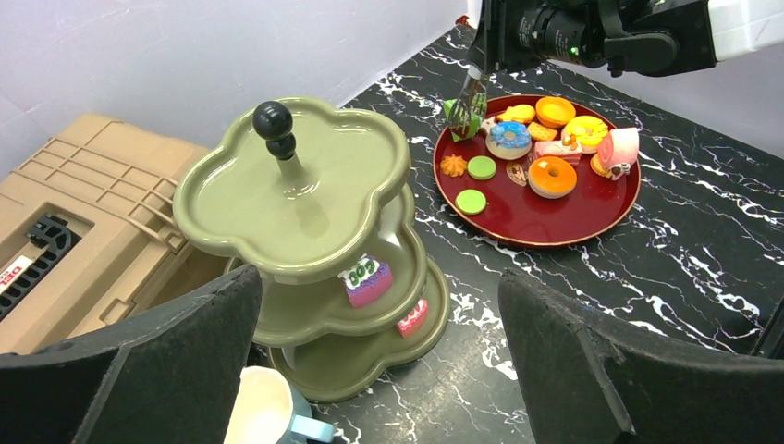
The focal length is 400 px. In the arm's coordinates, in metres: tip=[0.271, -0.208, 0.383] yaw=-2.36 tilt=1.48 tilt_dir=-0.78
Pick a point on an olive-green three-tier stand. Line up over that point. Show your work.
Olive-green three-tier stand: pixel (306, 207)
Where the gripper would land: (413, 425)
Error right in the picture ≈ -0.075 m
Error up in the picture ≈ 0.131 m
Picture right, in the arm's axes = (cos(yaw), sin(yaw)) = (cos(-2.36), sin(-2.36)) = (-0.710, -0.704)
Picture up, in the arm's axes = (-sin(yaw), cos(yaw)) = (0.704, -0.710)
Move = error right * picture right + error up * picture up = -0.075 * (-0.710, -0.704) + 0.131 * (0.704, -0.710) = (0.145, -0.040) m
Goal = tip + move = (0.271, -0.208) + (0.145, -0.040) = (0.416, -0.248) m
Distance to move = sqrt(0.145^2 + (-0.040)^2) = 0.150 m
Lined up before the move (within 0.02 m)? 0.150 >= 0.02, so no
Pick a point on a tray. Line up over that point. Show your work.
Tray: pixel (341, 363)
Where the gripper would land: (413, 425)
Error right in the picture ≈ -0.085 m
Error up in the picture ≈ 0.070 m
Picture right, in the arm's axes = (cos(yaw), sin(yaw)) = (cos(-2.36), sin(-2.36)) = (-0.710, -0.704)
Picture up, in the arm's axes = (-sin(yaw), cos(yaw)) = (0.704, -0.710)
Move = error right * picture right + error up * picture up = -0.085 * (-0.710, -0.704) + 0.070 * (0.704, -0.710) = (0.110, 0.010) m
Goal = tip + move = (0.271, -0.208) + (0.110, 0.010) = (0.381, -0.198) m
Distance to move = sqrt(0.110^2 + 0.010^2) = 0.110 m
Lined up before the move (within 0.02 m)? 0.110 >= 0.02, so no
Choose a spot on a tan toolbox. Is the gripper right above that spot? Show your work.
Tan toolbox: pixel (99, 258)
Where the gripper would land: (413, 425)
Error right in the picture ≈ -0.278 m
Error up in the picture ≈ 0.113 m
Picture right, in the arm's axes = (cos(yaw), sin(yaw)) = (cos(-2.36), sin(-2.36)) = (-0.710, -0.704)
Picture up, in the arm's axes = (-sin(yaw), cos(yaw)) = (0.704, -0.710)
Move = error right * picture right + error up * picture up = -0.278 * (-0.710, -0.704) + 0.113 * (0.704, -0.710) = (0.277, 0.115) m
Goal = tip + move = (0.271, -0.208) + (0.277, 0.115) = (0.548, -0.093) m
Distance to move = sqrt(0.277^2 + 0.115^2) = 0.300 m
Lined up (within 0.02 m)? 0.300 >= 0.02, so no
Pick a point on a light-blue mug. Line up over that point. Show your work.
Light-blue mug: pixel (273, 420)
Where the gripper would land: (413, 425)
Error right in the picture ≈ -0.129 m
Error up in the picture ≈ -0.009 m
Picture right, in the arm's axes = (cos(yaw), sin(yaw)) = (cos(-2.36), sin(-2.36)) = (-0.710, -0.704)
Picture up, in the arm's axes = (-sin(yaw), cos(yaw)) = (0.704, -0.710)
Move = error right * picture right + error up * picture up = -0.129 * (-0.710, -0.704) + (-0.009) * (0.704, -0.710) = (0.085, 0.097) m
Goal = tip + move = (0.271, -0.208) + (0.085, 0.097) = (0.356, -0.111) m
Distance to move = sqrt(0.085^2 + 0.097^2) = 0.129 m
Lined up before the move (within 0.02 m)? 0.129 >= 0.02, so no
